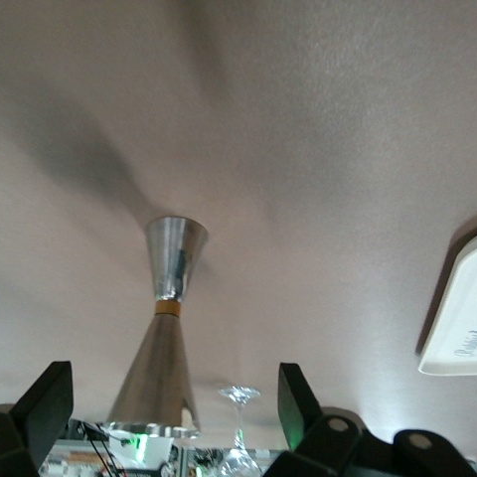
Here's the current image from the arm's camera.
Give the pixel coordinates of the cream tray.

<474, 309>

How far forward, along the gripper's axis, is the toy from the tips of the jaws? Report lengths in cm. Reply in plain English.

I don't see the toy anywhere in the frame.

